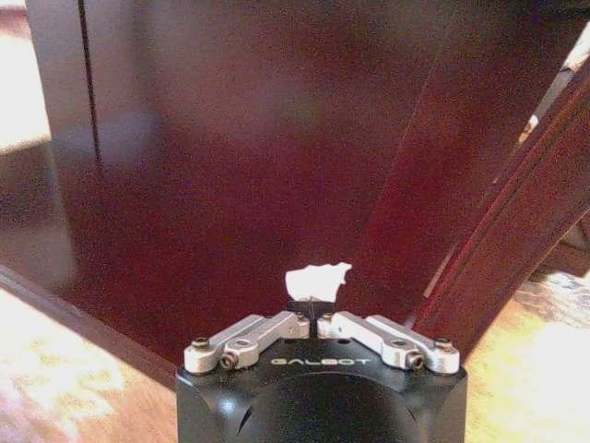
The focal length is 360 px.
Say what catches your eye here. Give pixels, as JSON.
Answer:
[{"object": "small white paper scrap", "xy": [318, 280]}]

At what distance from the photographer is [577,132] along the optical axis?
10.85 inches
